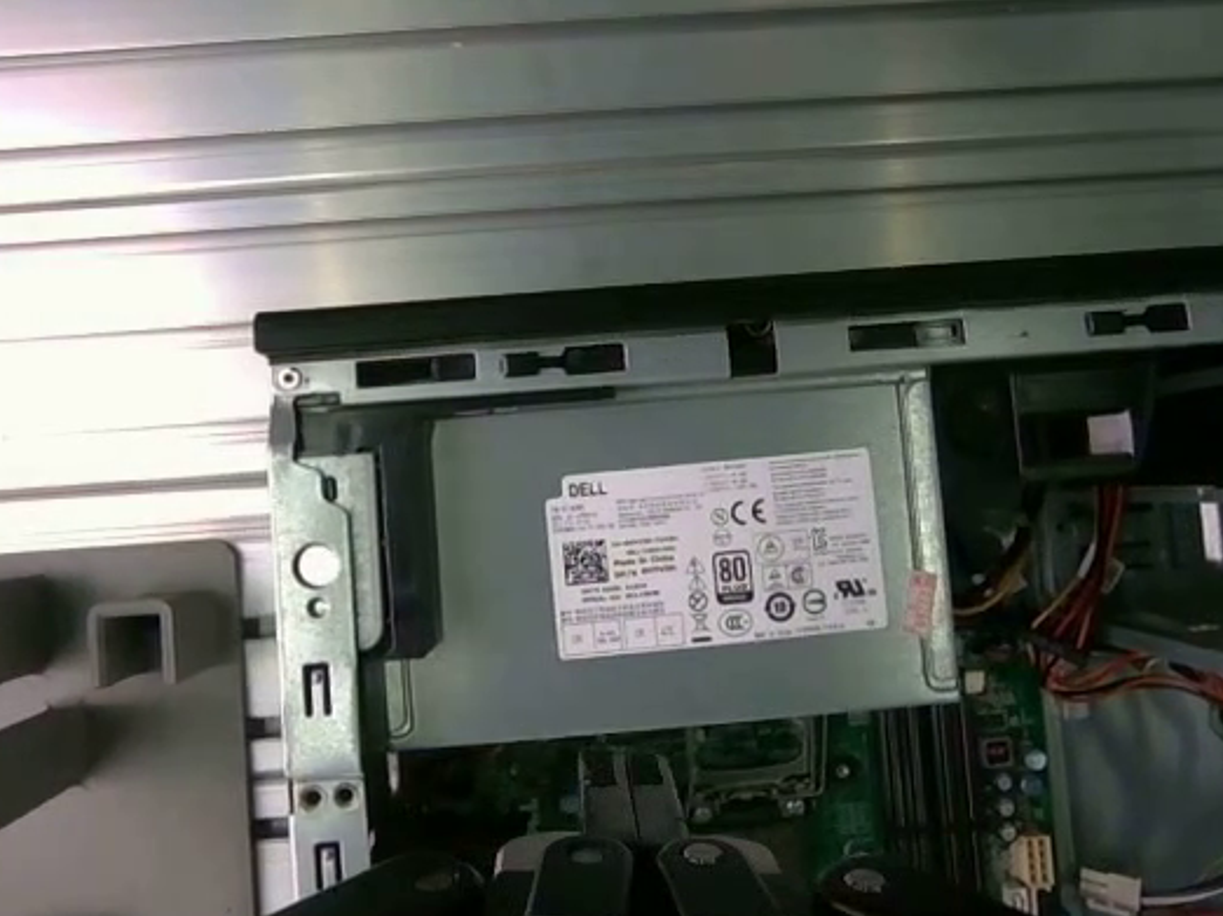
For someone standing in front of the camera and facing it, is the grey fixture to their left or right? Format: JSON
Answer:
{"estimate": "right"}
Suppose the image is rotated so its right edge becomes the top edge. Would the grey fixture be below or above the labelled power supply? Format: JSON
Answer:
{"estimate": "below"}
If a photographer sorted just the labelled power supply and the grey fixture into near and far layers, would the labelled power supply go in the background or the foreground? Format: JSON
Answer:
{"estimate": "the foreground"}
Sweeping upward from the bottom border of the picture, would the grey fixture be reached after the labelled power supply? Format: JSON
Answer:
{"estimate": "no"}
To drag a selection box from the center of the grey fixture to the center of the labelled power supply in top-origin pixel coordinates, would the y displacement be negative or positive? Format: JSON
Answer:
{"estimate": "negative"}
If the grey fixture and the labelled power supply swapped places, would the grey fixture end up closer to the camera than it is now? Format: JSON
Answer:
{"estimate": "yes"}
